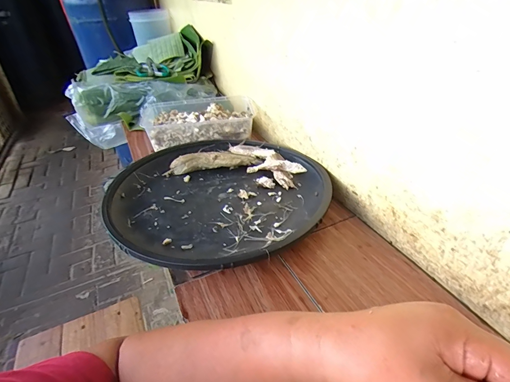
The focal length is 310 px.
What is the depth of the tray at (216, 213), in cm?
55.6
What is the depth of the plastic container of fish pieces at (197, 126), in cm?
77.7
